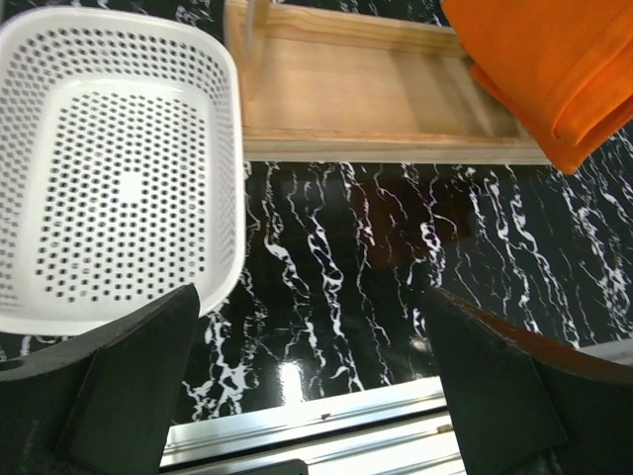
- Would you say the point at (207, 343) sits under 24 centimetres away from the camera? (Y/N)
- N
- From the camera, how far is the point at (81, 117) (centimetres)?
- 46 centimetres
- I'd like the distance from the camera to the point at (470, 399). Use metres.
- 0.11 metres
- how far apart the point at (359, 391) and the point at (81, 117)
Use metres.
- 0.46 metres
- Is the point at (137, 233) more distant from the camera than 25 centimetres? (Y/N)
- Y
